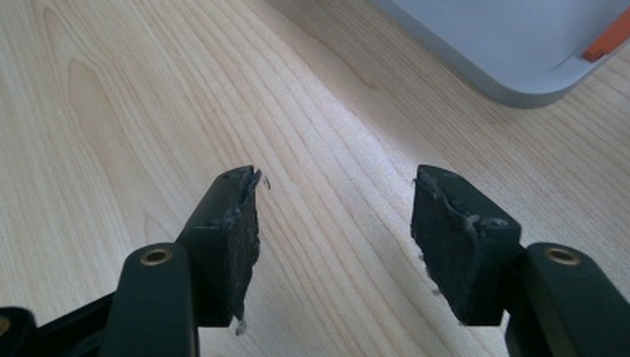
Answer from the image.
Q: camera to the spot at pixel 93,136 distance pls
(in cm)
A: ~19.9 cm
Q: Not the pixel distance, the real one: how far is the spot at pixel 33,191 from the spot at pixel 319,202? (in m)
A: ~0.167 m
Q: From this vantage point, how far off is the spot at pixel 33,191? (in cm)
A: ~19.7 cm
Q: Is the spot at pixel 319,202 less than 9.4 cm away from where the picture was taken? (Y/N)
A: N
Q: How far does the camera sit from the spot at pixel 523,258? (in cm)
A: ~7.0 cm
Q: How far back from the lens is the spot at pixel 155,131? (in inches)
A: ~7.5 in
